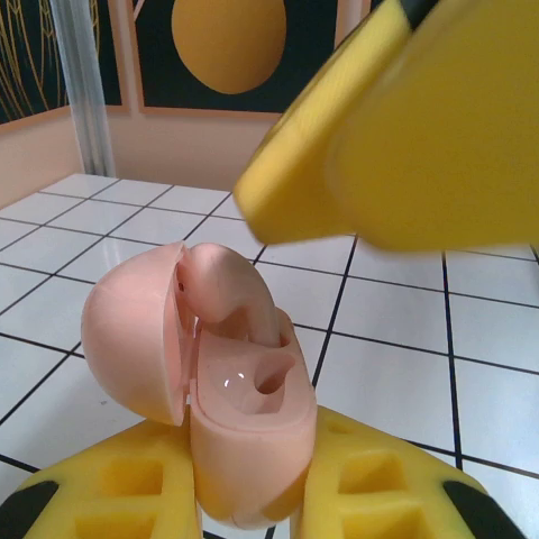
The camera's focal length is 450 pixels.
Exceeds 4 cm in width: the lid near (138, 320)? Answer: No
How much is the width of the pink charging case near (238, 359)? (Unit: cm) Answer: 4.7 cm
What's the end-to-end length of the lid near (138, 320)? (Unit: cm) Answer: 2.8 cm
